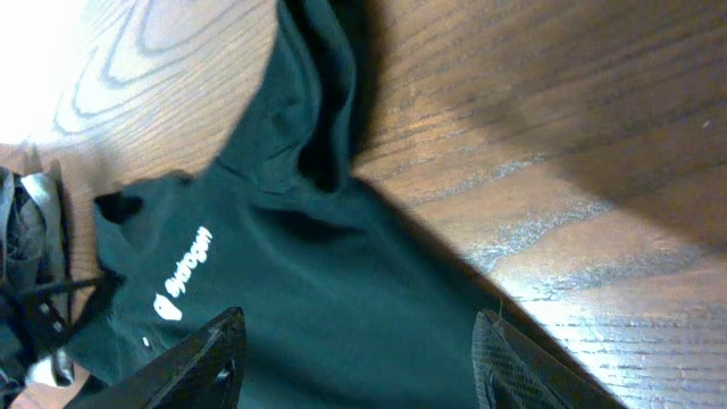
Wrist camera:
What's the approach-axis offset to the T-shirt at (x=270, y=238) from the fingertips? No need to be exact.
~13 cm
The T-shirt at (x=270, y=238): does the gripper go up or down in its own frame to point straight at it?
down
